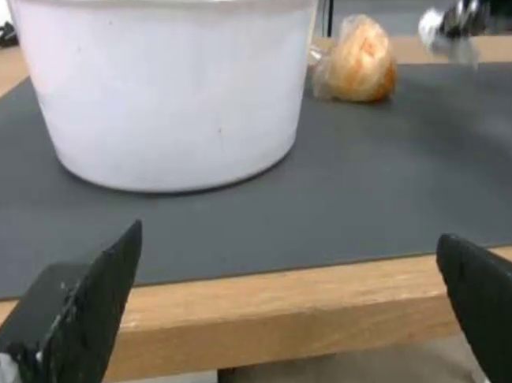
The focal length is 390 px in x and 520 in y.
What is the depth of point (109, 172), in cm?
25.0
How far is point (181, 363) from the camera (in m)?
0.191
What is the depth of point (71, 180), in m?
0.272
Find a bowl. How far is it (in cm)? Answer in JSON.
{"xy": [164, 79], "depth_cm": 21.6}
